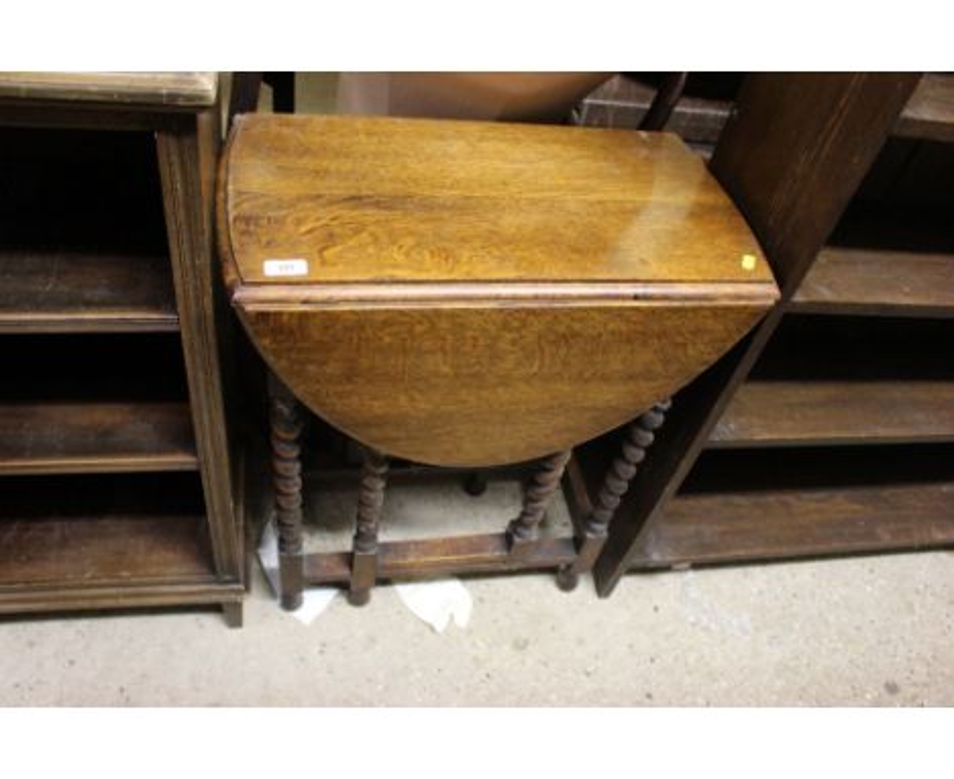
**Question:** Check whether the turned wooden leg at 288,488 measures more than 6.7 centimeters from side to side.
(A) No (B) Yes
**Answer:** A

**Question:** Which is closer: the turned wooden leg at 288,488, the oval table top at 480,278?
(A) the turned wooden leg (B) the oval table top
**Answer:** B

